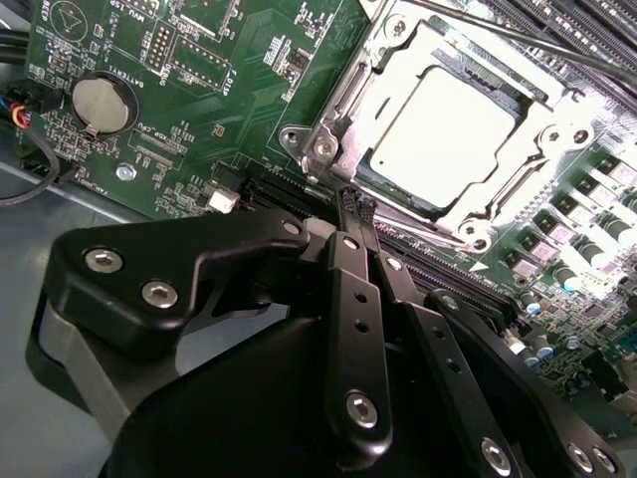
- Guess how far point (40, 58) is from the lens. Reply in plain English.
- The range from the camera to point (40, 58) is 13.9 cm.
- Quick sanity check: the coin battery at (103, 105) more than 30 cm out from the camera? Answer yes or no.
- No.
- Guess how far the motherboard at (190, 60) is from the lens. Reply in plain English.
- The camera is separated from the motherboard at (190, 60) by 13.8 cm.
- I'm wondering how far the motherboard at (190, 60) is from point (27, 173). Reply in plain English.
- The 3D distance between point (27, 173) and the motherboard at (190, 60) comes to 8.1 cm.
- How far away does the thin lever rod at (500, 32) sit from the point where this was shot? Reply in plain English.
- The photo places the thin lever rod at (500, 32) at a depth of 12.7 cm.
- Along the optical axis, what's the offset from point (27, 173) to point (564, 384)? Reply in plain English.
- The distance from the camera to point (564, 384) exceeds that to point (27, 173) by 6.5 cm.
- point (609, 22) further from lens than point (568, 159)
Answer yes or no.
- No.
